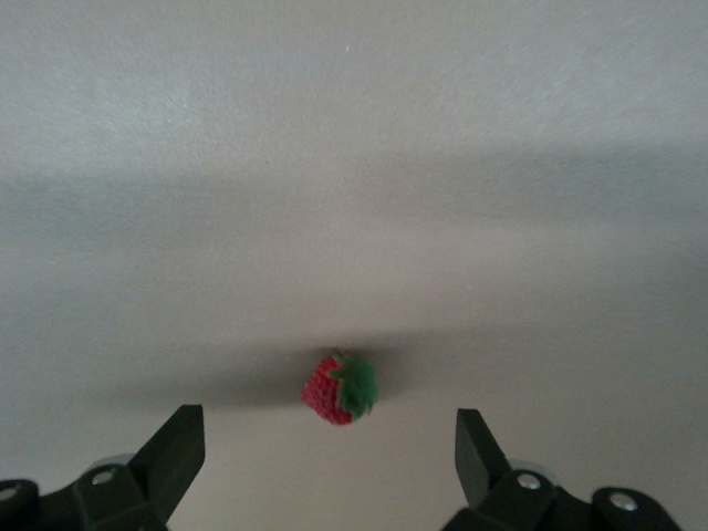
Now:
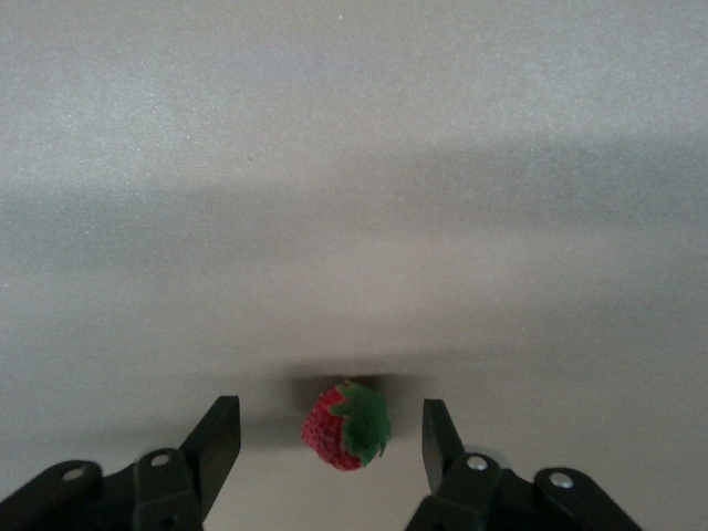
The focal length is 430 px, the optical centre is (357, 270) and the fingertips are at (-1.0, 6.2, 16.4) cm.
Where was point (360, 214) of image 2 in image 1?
[358, 211]
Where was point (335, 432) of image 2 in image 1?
[331, 392]
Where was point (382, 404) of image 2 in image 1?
[371, 371]
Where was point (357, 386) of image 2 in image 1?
[351, 356]
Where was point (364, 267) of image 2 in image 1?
[360, 256]
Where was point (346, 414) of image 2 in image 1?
[341, 378]
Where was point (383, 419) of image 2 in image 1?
[371, 383]
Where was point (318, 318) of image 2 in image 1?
[318, 297]
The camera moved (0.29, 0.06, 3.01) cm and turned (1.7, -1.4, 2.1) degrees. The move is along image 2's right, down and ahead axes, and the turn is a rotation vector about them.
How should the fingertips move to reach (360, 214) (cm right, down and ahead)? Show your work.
Same point in image 1: (358, 211)
Lens distortion: small
Without the rotation = (358, 211) rotated by (-1.7, 1.4, -2.1) degrees = (367, 224)
Parallax in y = 224 - 214 = 10 px
Pixels from centre = 224 - 270 = -46 px
Depth = (focal length * move down - pixels from centre * move ahead) / parallax = (430 * 0.06 - (-46) * 3.01) / 10 = (25.8 - (-138.46)) / 10 = 164.26 / 10 = 16.4 cm
Right of the camera = (x - centre x) * depth / focal length = (360 - 357) * 16.4 / 430 = 0.1 cm
Down from the camera = (y - centre y) * depth / focal length = (214 - 270) * 16.4 / 430 = -2.1 cm
Offset = (right, down, depth) - fingertips = (0.1, -2.1, 16.4) - (-1.0, 6.2, 16.4) = (1.1, -8.3, 0.0) cm
Would the fingertips close on that exact spot? no
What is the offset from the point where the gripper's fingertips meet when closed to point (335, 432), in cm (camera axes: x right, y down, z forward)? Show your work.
Same point in image 1: (331, 392)
Lens distortion: small
Without the rotation = (331, 392) rotated by (-1.7, 1.4, -2.1) degrees = (346, 406)
Parallax in y = 406 - 432 = -26 px
Pixels from centre = 406 - 270 = 136 px
Depth = (focal length * move down - pixels from centre * move ahead) / parallax = (430 * 0.06 - 136 * 3.01) / (-26) = (25.8 - 409.36) / (-26) = -383.56 / (-26) = 14.8 cm
Right of the camera = (x - centre x) * depth / focal length = (335 - 357) * 14.8 / 430 = -0.8 cm
Down from the camera = (y - centre y) * depth / focal length = (432 - 270) * 14.8 / 430 = 5.6 cm
Offset = (right, down, depth) - fingertips = (-0.8, 5.6, 14.8) - (-1.0, 6.2, 16.4) = (0.2, -0.6, -1.6) cm
Would the fingertips close on that exact spot? yes
